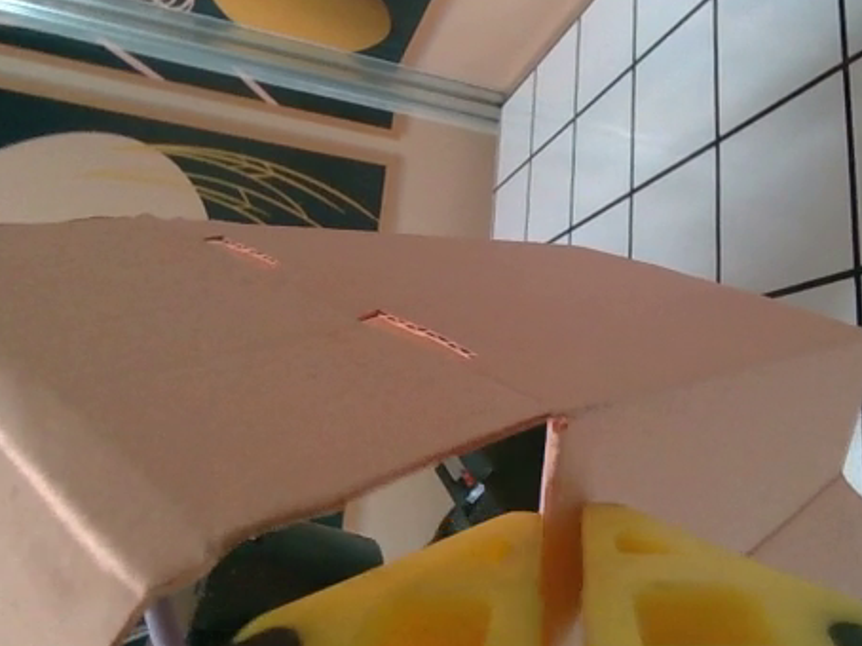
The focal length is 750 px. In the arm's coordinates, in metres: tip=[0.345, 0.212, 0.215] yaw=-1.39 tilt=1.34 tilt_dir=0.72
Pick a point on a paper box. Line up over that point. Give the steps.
Paper box: pixel (168, 388)
Going straight down, the gripper lands at: (561, 549)
Offset right in the picture: about 0.005 m (measured parallel to the ground, though from here the point appears left of the landing spot)
Offset up in the picture: about 0.012 m
Picture right, in the arm's axes = (cos(yaw), sin(yaw)) = (cos(-1.39), sin(-1.39)) = (0.180, -0.984)
Picture up, in the arm's axes = (-sin(yaw), cos(yaw)) = (0.984, 0.180)
Move = offset right * picture right + offset up * picture up = 0.005 * (0.180, -0.984) + 0.012 * (0.984, 0.180) = (0.013, -0.003) m
New position = tip + move = (0.345, 0.212) + (0.013, -0.003) = (0.358, 0.209) m
Distance to move = sqrt(0.013^2 + (-0.003)^2) = 0.013 m
Lined up before moving (within 0.02 m)? 0.013 < 0.02, so yes
